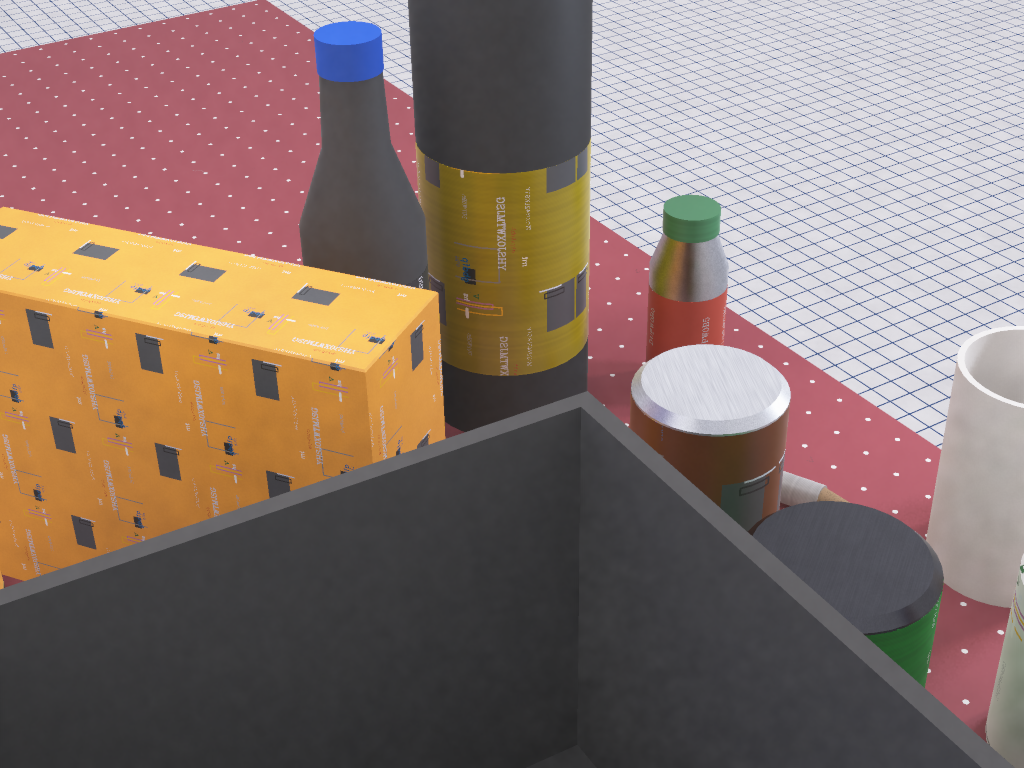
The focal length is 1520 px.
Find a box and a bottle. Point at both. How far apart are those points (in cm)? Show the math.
Box: pixel (188, 384), depth: about 60.5 cm
Bottle: pixel (687, 278), depth: about 79.1 cm
Gap in the image plane: about 22.7 cm
Depth gap = 79.1 - 60.5 = 18.6 cm
Total distance = sqrt(gap in the image plane^2 + depth gap^2) = sqrt(22.7^2 + 18.6^2) = 29.3 cm
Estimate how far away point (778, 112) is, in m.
3.413
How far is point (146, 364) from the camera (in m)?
0.609
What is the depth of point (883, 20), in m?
3.896
